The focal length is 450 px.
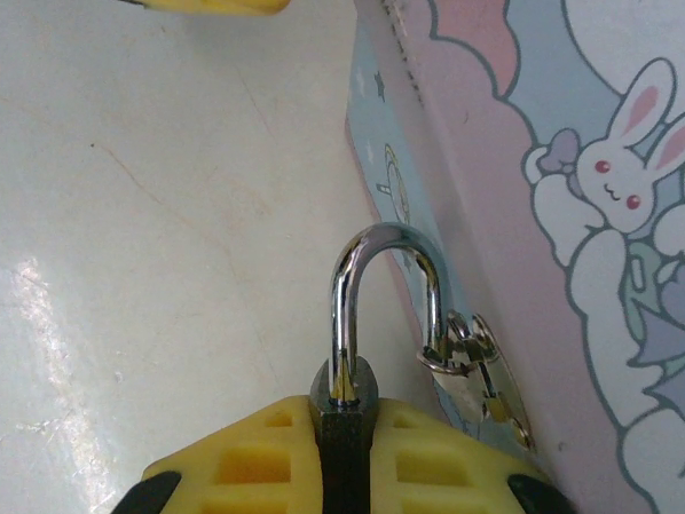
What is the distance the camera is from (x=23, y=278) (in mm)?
132

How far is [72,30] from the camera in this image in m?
0.147

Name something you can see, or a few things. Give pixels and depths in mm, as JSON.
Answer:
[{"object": "black padlock", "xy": [343, 447], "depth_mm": 72}]

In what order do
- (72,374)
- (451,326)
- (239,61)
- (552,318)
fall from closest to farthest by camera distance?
(552,318) < (451,326) < (72,374) < (239,61)

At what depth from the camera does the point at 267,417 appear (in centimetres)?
8.2

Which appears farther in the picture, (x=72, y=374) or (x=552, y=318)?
(x=72, y=374)

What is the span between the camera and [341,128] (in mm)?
145

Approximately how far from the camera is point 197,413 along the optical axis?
5.03 inches

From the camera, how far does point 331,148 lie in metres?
0.144

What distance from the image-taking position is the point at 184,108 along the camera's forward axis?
144 mm

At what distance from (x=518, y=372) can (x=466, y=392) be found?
1.02 inches

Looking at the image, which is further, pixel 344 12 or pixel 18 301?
pixel 344 12

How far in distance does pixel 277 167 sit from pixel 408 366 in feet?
0.240

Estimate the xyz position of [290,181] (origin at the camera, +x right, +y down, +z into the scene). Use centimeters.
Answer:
(-1.6, -2.4, 14.1)

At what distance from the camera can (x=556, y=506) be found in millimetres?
56

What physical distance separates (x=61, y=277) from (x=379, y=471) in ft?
0.377

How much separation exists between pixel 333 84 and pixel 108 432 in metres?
0.126

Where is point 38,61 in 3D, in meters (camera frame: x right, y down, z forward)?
(-0.099, -0.064, 0.145)
